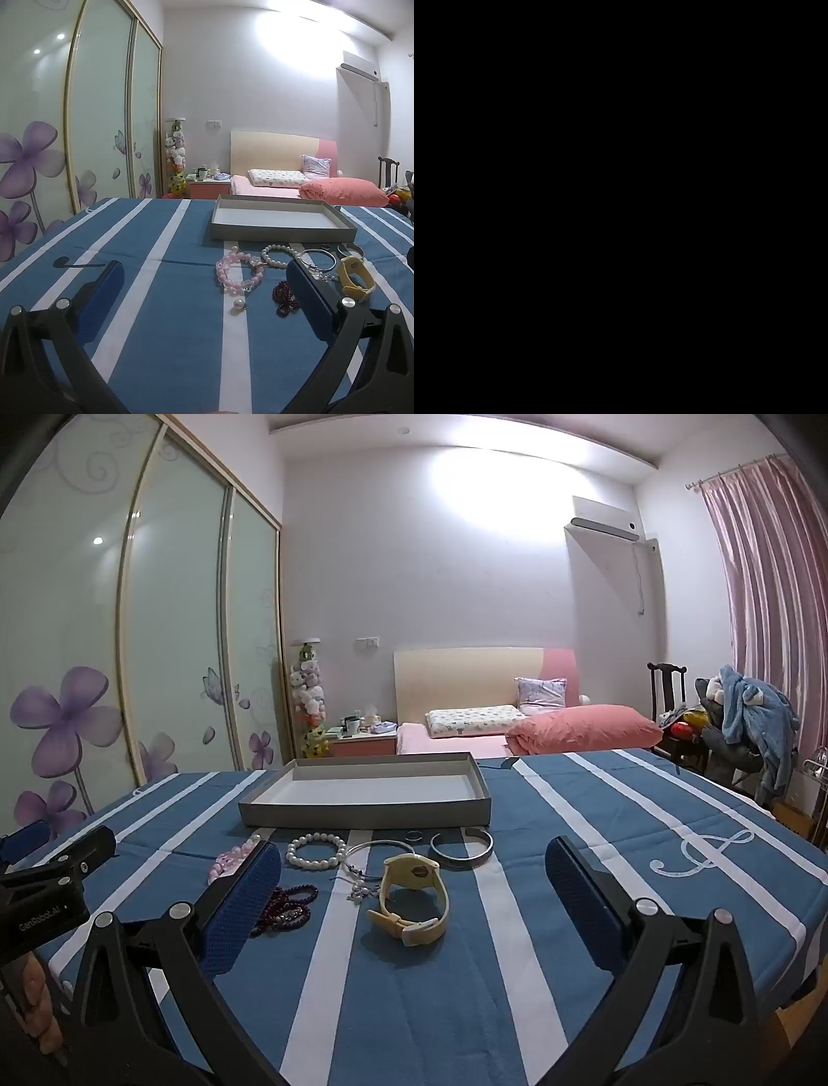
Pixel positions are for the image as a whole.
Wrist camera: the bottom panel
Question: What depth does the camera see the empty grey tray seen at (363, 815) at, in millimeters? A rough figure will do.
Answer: 365 mm

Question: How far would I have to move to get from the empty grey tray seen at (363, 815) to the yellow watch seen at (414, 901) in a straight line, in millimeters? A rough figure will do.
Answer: 141 mm

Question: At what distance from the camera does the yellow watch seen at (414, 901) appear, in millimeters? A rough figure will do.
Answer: 248 mm

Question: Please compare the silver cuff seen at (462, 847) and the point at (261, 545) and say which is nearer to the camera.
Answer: the silver cuff seen at (462, 847)

